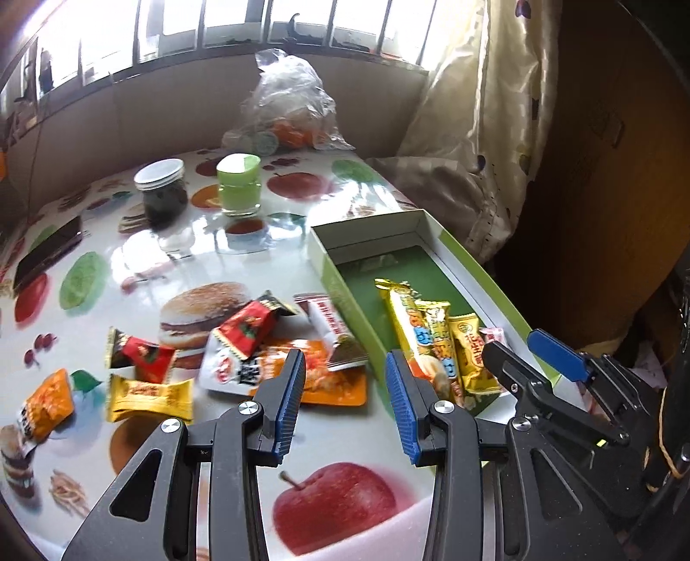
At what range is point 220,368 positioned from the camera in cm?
17.4

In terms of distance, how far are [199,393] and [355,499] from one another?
13.4cm

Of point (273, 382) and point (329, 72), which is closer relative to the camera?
point (273, 382)

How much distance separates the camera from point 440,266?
0.29 m

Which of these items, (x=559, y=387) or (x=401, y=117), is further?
(x=401, y=117)

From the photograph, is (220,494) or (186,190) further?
(186,190)

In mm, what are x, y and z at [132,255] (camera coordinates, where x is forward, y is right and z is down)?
(233, -243, -40)

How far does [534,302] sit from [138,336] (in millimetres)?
1040

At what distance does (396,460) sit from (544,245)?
34.50 inches

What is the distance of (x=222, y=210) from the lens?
295mm

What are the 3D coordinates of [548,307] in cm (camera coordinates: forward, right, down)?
(71.4, 71.0, 6.1)

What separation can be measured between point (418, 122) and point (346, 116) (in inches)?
7.75

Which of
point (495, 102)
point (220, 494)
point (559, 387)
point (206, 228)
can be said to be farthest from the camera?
point (495, 102)

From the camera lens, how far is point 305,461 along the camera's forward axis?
150 mm

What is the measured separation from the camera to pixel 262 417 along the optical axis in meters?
0.07

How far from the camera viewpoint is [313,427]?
0.17m

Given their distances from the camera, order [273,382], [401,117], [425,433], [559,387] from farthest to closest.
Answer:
[401,117] > [559,387] > [273,382] > [425,433]

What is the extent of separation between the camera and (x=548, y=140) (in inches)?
19.51

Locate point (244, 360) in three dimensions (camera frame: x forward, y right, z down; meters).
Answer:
(0.180, -0.072, 0.052)

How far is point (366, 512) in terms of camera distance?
13.1cm

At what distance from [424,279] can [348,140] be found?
50.8cm

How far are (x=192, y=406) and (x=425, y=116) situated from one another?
2.496ft

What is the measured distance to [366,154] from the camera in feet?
2.15
